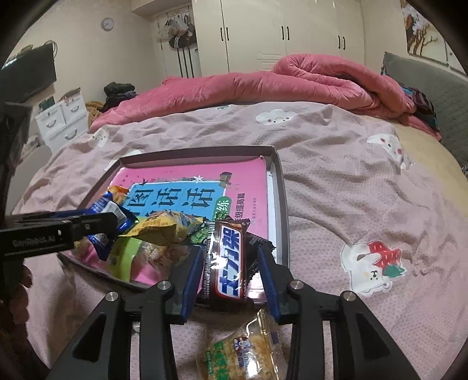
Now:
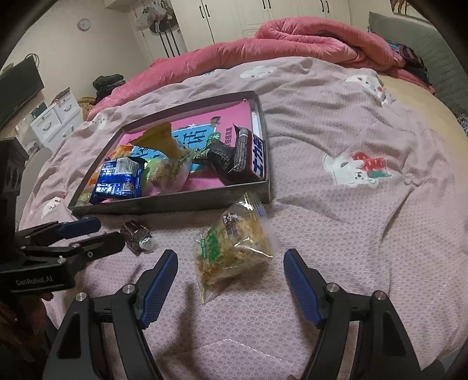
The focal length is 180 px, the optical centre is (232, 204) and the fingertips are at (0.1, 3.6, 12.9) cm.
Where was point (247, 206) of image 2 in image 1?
[261, 329]
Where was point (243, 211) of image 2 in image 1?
[257, 337]
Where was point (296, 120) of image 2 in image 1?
[318, 196]
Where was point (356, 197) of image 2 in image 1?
[368, 306]
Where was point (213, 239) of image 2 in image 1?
[221, 359]
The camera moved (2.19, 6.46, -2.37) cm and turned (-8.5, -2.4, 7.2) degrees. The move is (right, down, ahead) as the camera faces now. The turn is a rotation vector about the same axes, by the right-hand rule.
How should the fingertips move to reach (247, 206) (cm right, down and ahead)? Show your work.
In image 1: (261, 329)
Lens distortion: too large to triangulate
Depth ≈ 13.1 cm
Right of the camera = (x - centre x) * depth / focal length = (247 - 232) * 13.1 / 180 = 1.1 cm
Down from the camera = (y - centre y) * depth / focal length = (206 - 204) * 13.1 / 180 = 0.1 cm
Offset = (right, down, depth) - fingertips = (1.1, 0.1, 13.1) - (0.1, 3.6, 12.9) = (1.0, -3.5, 0.2) cm
Between the fingers? no
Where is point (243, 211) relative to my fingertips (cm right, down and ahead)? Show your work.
In image 1: (257, 337)
Lens distortion: too large to triangulate
Depth ≈ 12.7 cm
Right of the camera = (x - centre x) * depth / focal length = (243 - 232) * 12.7 / 180 = 0.8 cm
Down from the camera = (y - centre y) * depth / focal length = (211 - 204) * 12.7 / 180 = 0.5 cm
Offset = (right, down, depth) - fingertips = (0.8, 0.5, 12.7) - (0.1, 3.6, 12.9) = (0.7, -3.1, -0.2) cm
Between the fingers? no
